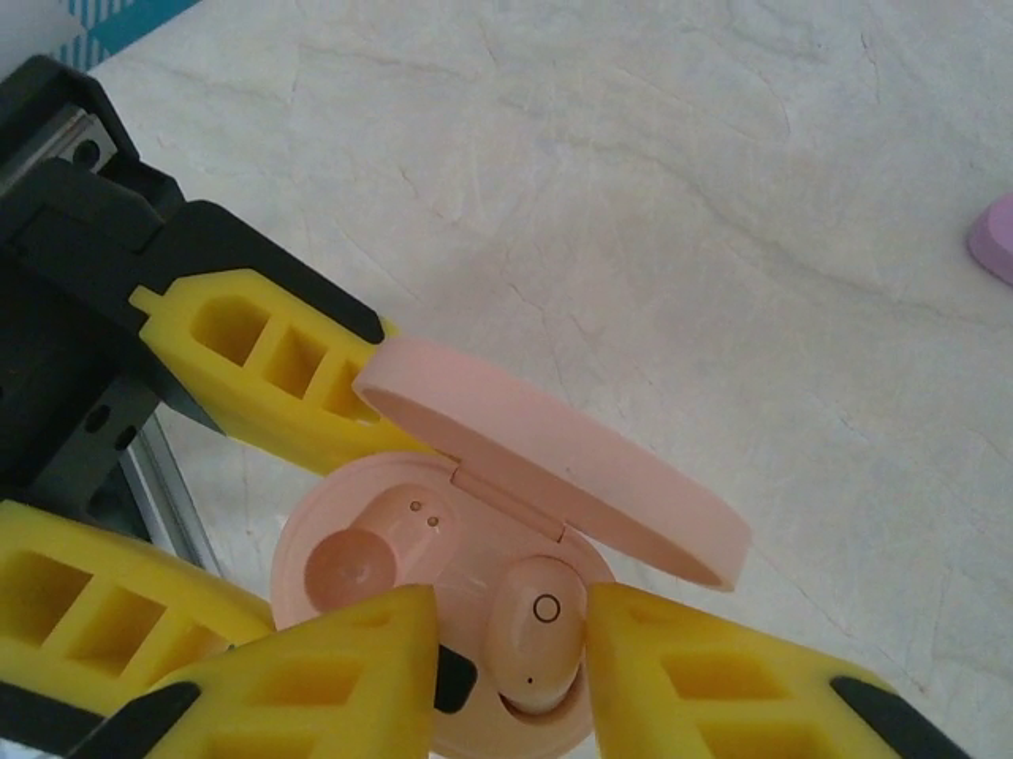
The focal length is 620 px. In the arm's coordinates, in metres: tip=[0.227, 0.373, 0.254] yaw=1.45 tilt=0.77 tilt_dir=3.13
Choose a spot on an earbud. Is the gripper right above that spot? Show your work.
Earbud: pixel (540, 604)
Where the gripper would land: (510, 615)
Offset right in the image ≈ 0.005 m
Offset up in the image ≈ 0.002 m
Image right, in the arm's axes = (cos(yaw), sin(yaw)) = (cos(1.45), sin(1.45)) = (0.121, 0.993)
Image up, in the arm's axes = (-sin(yaw), cos(yaw)) = (-0.993, 0.121)
Move = offset right · image right + offset up · image up = 0.005 · (0.121, 0.993) + 0.002 · (-0.993, 0.121) = (-0.001, 0.005) m
New position = tip + move = (0.227, 0.373) + (-0.001, 0.005) = (0.226, 0.378) m
Length of the move = √((-0.001)² + 0.005²) = 0.005 m
Lined up (within 0.02 m)? 0.005 < 0.02, so yes
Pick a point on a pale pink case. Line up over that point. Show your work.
Pale pink case: pixel (518, 459)
Where the gripper would land: (510, 615)
Offset right in the image ≈ 0.004 m
Offset up in the image ≈ 0.020 m
Image right, in the arm's axes = (cos(yaw), sin(yaw)) = (cos(1.45), sin(1.45)) = (0.121, 0.993)
Image up, in the arm's axes = (-sin(yaw), cos(yaw)) = (-0.993, 0.121)
Move = offset right · image right + offset up · image up = 0.004 · (0.121, 0.993) + 0.020 · (-0.993, 0.121) = (-0.019, 0.006) m
New position = tip + move = (0.227, 0.373) + (-0.019, 0.006) = (0.208, 0.379) m
Length of the move = √((-0.019)² + 0.006²) = 0.01992 m
Lined up before moving (within 0.02 m)? 0.01992 < 0.02, so yes
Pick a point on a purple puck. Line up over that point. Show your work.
Purple puck: pixel (990, 241)
Where the gripper would land: (510, 615)
Offset right in the image ≈ 0.228 m
Offset up in the image ≈ 0.166 m
Image right, in the arm's axes = (cos(yaw), sin(yaw)) = (cos(1.45), sin(1.45)) = (0.121, 0.993)
Image up, in the arm's axes = (-sin(yaw), cos(yaw)) = (-0.993, 0.121)
Move = offset right · image right + offset up · image up = 0.228 · (0.121, 0.993) + 0.166 · (-0.993, 0.121) = (-0.137, 0.246) m
New position = tip + move = (0.227, 0.373) + (-0.137, 0.246) = (0.090, 0.619) m
Length of the move = √((-0.137)² + 0.246²) = 0.282 m
Lined up before moving (within 0.02 m)? 0.282 ≥ 0.02, so no
